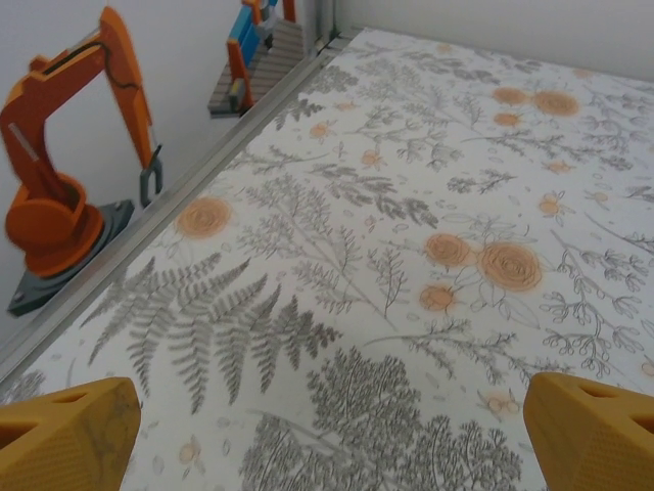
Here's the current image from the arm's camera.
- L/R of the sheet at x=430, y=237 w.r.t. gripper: Right
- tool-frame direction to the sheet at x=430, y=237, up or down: Down
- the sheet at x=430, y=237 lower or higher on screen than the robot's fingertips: Higher
